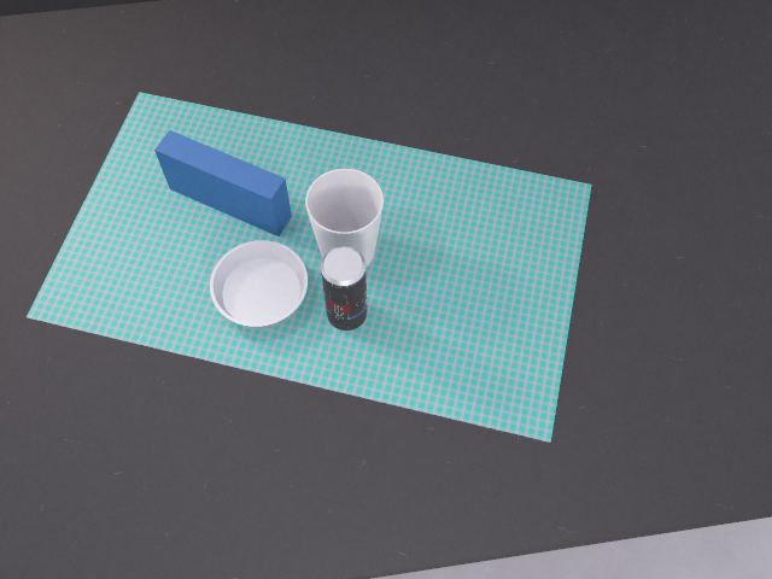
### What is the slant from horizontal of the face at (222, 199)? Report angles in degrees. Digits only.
90

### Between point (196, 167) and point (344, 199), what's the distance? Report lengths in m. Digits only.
0.198

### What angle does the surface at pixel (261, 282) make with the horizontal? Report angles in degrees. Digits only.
0

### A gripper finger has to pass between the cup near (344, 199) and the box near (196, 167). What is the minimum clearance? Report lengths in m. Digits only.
0.049

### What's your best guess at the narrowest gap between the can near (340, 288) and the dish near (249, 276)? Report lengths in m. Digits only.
0.028

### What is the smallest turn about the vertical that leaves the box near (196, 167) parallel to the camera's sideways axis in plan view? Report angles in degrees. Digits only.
26

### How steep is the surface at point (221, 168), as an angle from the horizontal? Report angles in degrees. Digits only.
0

